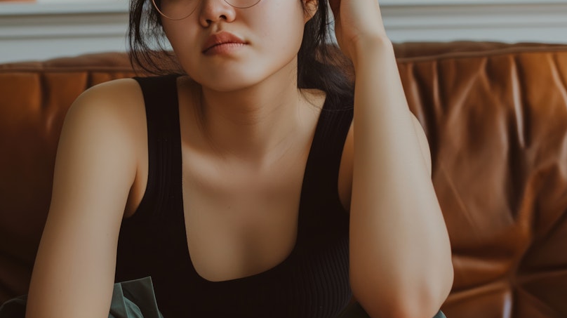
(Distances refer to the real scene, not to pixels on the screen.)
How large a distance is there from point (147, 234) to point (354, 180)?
0.35 meters

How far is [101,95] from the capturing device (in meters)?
1.21

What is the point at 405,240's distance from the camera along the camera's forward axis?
1.06m

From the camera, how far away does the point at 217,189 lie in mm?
1280

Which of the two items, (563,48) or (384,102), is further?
(563,48)

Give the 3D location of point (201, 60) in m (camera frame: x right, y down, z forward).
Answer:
(-0.12, -0.14, 1.10)

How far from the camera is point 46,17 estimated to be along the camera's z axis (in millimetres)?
1910

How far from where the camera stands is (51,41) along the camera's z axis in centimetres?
195

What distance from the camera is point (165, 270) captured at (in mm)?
1240

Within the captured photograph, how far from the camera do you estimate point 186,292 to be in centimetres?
124

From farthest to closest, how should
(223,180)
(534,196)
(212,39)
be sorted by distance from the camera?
(534,196)
(223,180)
(212,39)

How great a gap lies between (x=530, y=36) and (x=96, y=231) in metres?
1.39

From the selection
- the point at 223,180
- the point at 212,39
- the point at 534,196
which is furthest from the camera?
the point at 534,196

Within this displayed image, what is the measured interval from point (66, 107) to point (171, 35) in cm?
49

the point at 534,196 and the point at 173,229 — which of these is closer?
the point at 173,229

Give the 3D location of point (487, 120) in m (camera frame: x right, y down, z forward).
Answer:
(0.40, -0.08, 1.53)

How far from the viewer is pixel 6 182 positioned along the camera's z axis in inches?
59.2

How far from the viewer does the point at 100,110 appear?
1.18 meters

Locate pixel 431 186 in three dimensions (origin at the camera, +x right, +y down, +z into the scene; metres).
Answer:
(0.21, 0.04, 1.11)

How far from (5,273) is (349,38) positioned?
854mm

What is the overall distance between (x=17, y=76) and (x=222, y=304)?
70 cm

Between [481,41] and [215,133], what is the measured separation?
31.7 inches

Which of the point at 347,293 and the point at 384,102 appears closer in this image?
the point at 384,102
